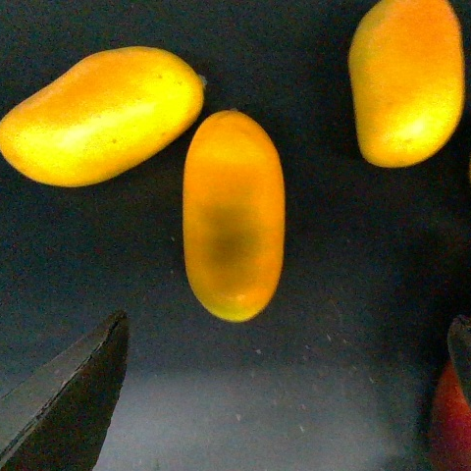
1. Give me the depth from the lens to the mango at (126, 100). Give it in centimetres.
20.3
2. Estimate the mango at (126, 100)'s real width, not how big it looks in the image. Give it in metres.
0.061
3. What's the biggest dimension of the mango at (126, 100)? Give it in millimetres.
111
